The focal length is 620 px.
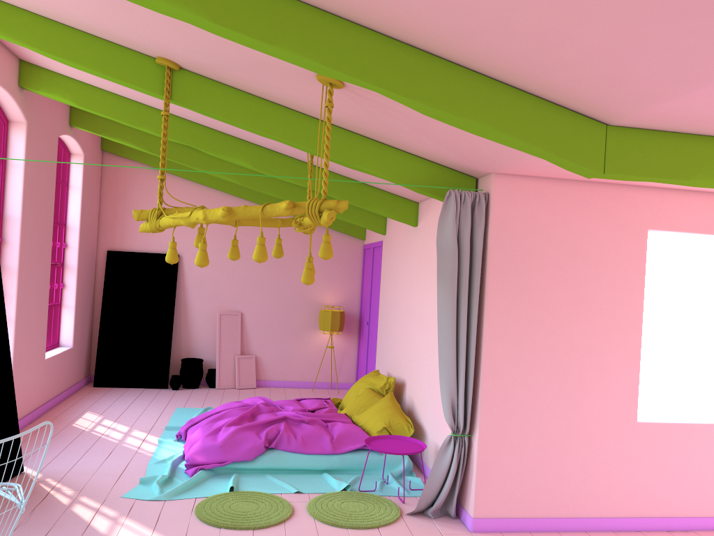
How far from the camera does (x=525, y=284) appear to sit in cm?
509

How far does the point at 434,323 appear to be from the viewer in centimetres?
642

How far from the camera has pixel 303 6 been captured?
3096mm

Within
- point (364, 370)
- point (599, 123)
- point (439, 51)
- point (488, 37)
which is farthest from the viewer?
point (364, 370)

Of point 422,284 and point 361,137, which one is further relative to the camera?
point 422,284

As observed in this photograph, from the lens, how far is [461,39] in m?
2.95

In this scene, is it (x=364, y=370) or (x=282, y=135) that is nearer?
(x=282, y=135)

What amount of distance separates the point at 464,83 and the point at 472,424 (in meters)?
3.00

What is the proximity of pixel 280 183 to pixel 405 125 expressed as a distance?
4.58 metres

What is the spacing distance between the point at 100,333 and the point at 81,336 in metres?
0.40

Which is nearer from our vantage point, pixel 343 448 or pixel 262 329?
pixel 343 448

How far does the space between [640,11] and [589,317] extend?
3320mm

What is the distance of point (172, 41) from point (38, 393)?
213 inches

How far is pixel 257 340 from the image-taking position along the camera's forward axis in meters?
10.7

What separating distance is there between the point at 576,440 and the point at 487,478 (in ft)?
2.71

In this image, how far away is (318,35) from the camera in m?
3.11

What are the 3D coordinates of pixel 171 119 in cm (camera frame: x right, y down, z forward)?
(-207, -173, 688)

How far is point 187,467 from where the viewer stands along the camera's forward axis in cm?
609

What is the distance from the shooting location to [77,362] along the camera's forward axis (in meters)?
9.53

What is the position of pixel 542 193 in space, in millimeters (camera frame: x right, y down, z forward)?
(1529, -673, 5109)

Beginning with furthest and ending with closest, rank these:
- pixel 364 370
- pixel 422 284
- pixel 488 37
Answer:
pixel 364 370 > pixel 422 284 > pixel 488 37

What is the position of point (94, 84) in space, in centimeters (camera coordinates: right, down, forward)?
(-282, -205, 664)

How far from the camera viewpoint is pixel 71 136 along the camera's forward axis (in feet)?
28.1
